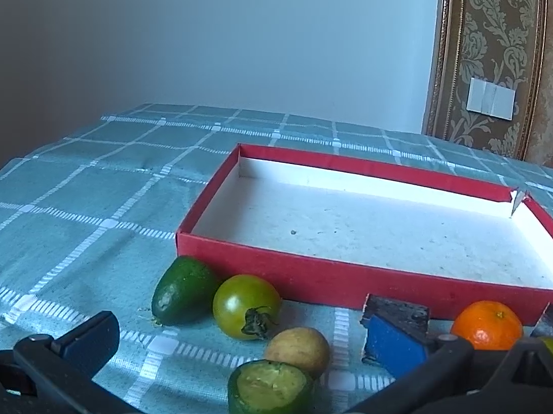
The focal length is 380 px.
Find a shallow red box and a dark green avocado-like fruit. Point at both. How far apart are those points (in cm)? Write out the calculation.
Shallow red box: at (335, 230), depth ≈ 29.1 cm
Dark green avocado-like fruit: at (185, 289), depth ≈ 18.7 cm
Offset across the image ≈ 10.5 cm
Depth offset = 29.1 - 18.7 = 10.4 cm
Straight-line distance = √(offset across the image² + depth offset²) = √(10.5² + 10.4²) = 14.8 cm
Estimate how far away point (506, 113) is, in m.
0.83
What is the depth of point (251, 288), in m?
0.18
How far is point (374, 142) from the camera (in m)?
0.57
